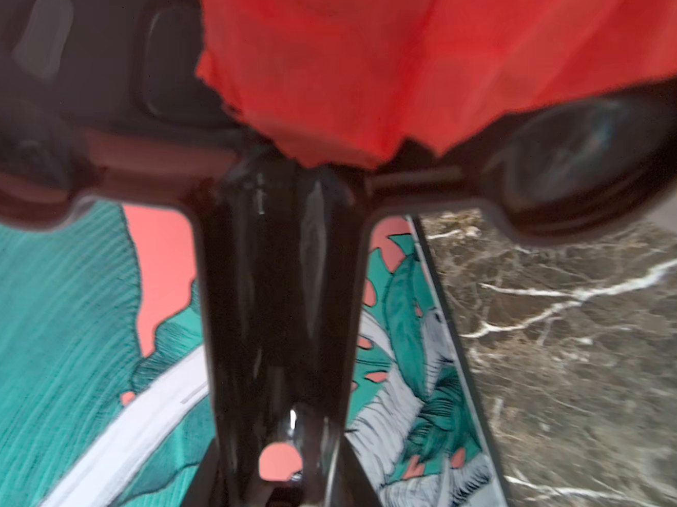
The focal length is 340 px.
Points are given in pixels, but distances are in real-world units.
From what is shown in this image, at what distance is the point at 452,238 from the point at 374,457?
261mm

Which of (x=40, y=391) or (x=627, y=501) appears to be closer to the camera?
(x=40, y=391)

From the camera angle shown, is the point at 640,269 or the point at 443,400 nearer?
the point at 640,269

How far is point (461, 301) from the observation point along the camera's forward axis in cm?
44.4

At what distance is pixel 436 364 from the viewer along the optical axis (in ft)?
1.674

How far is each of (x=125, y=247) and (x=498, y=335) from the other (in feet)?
1.354

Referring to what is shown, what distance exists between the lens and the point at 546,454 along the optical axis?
15.91 inches

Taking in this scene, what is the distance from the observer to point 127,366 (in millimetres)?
302

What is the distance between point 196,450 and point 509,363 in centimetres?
34.1

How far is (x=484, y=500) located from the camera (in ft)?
1.656

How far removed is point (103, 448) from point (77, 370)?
7.0cm

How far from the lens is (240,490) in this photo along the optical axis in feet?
0.224

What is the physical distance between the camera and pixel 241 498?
0.226 ft

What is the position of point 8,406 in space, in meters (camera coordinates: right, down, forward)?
(-0.278, 0.121, 0.247)

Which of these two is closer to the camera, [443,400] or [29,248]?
[29,248]

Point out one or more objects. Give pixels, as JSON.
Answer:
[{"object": "close red paper scrap", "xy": [437, 55]}]

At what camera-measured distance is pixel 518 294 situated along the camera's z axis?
390mm

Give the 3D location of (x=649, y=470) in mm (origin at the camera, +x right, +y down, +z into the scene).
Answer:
(254, 171, 337)
